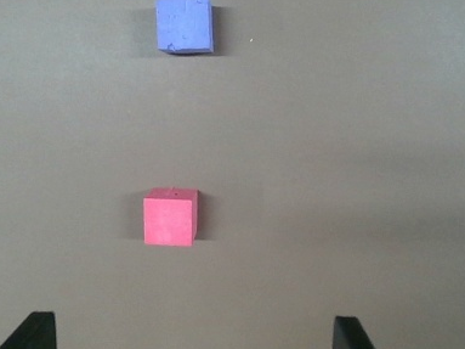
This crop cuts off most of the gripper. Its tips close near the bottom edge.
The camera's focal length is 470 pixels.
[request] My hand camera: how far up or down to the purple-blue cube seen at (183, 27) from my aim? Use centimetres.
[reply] 18.7 centimeters up
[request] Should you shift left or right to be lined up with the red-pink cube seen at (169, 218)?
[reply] left
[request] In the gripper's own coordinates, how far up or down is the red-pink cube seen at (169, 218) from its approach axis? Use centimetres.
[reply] 4.0 centimeters down
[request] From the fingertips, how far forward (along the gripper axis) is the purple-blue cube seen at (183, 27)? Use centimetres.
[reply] 39.9 centimeters
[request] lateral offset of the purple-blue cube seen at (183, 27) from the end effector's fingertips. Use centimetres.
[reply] 3.8 centimeters left
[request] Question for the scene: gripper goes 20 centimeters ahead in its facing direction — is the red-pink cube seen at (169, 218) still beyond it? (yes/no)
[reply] yes
